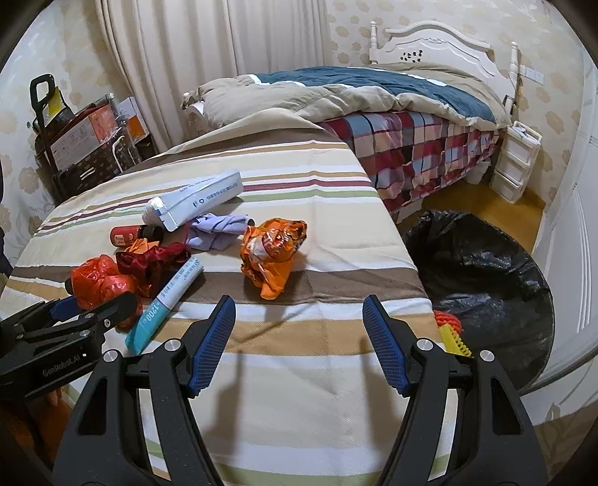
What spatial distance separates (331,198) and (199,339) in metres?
0.184

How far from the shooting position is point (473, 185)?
131.3 centimetres

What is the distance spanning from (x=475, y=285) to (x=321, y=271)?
0.297m

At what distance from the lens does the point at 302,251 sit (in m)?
0.182

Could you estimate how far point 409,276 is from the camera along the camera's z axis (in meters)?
0.155

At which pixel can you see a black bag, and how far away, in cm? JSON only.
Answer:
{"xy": [485, 284], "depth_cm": 27.5}

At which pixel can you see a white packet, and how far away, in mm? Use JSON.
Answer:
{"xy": [198, 202], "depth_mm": 199}

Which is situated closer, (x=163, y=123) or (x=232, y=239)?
(x=232, y=239)

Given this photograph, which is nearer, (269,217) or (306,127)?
(269,217)

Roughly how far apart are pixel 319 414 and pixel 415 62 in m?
2.513

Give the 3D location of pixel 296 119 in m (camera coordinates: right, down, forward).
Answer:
(-0.005, -0.202, 0.343)

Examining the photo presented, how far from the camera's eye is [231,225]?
180mm

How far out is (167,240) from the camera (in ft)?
0.677

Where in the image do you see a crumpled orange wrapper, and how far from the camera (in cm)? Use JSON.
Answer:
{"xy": [273, 254], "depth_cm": 13.8}

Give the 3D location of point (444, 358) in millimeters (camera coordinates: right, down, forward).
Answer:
(52, 42, 63)

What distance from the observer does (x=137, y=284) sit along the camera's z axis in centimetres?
14.9

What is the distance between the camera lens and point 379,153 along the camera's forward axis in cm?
57.3

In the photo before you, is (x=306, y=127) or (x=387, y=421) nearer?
(x=387, y=421)

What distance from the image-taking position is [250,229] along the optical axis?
157mm

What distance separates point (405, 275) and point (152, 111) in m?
2.046

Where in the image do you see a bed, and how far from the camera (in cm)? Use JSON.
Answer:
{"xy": [410, 112], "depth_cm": 57.6}
